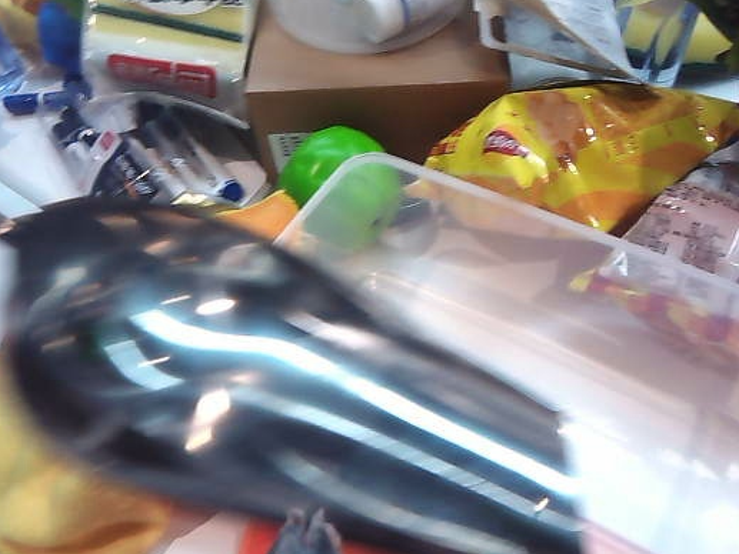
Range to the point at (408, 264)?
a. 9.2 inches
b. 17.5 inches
b
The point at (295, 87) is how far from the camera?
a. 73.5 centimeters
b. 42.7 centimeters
b
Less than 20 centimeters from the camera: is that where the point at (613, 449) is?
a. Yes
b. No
b
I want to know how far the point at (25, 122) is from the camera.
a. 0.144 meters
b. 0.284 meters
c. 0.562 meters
c
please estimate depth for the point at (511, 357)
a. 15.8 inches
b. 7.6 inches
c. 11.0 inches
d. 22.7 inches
a
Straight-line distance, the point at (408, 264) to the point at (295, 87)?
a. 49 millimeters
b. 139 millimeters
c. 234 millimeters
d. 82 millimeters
b
